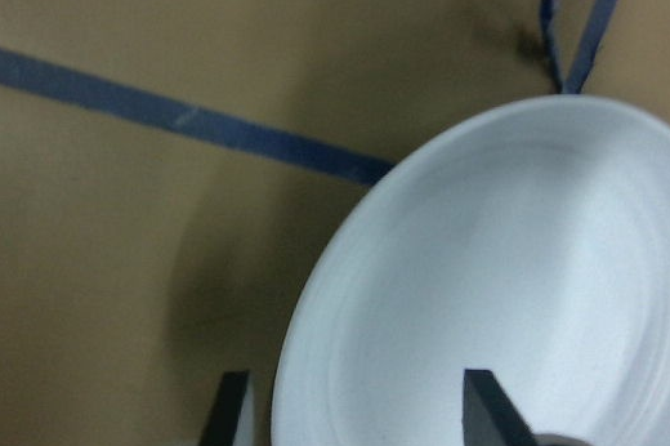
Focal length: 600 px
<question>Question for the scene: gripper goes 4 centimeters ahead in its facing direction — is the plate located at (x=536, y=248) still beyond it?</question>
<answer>yes</answer>
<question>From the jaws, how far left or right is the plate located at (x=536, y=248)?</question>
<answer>Best guess: 7.6 centimeters to the right.</answer>
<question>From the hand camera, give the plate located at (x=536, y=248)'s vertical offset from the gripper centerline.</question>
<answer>A correction of 2.5 centimeters up.</answer>
